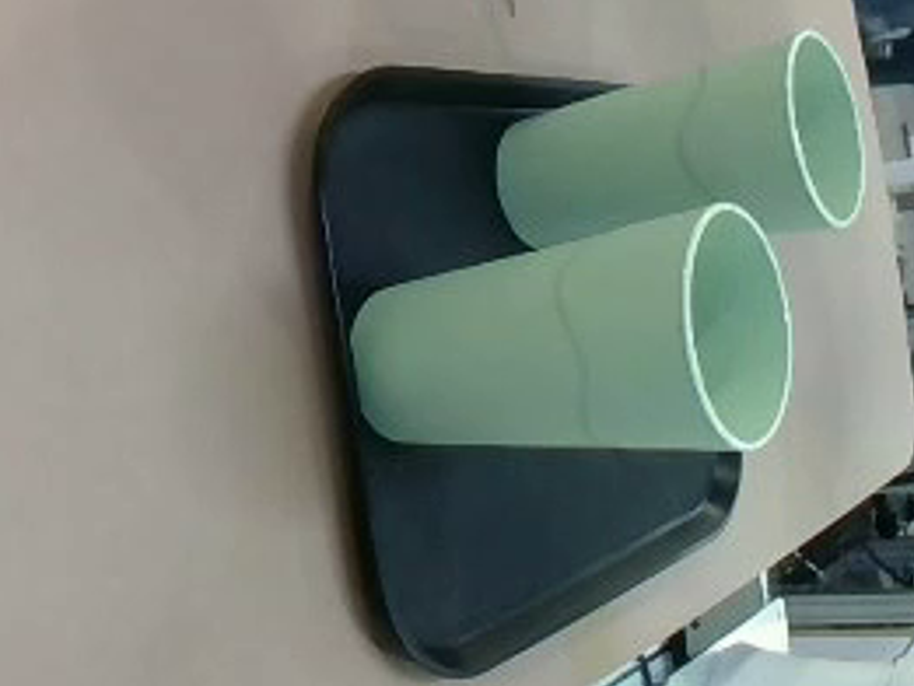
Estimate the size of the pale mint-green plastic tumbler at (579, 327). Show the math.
Actual size ≈ 16.9 cm
Edge pixels: (355, 327), (789, 327)
Size in the image = 789 - 355 = 434 px
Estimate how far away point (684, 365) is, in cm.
39.9
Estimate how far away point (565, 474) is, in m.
0.621
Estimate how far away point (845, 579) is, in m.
2.953
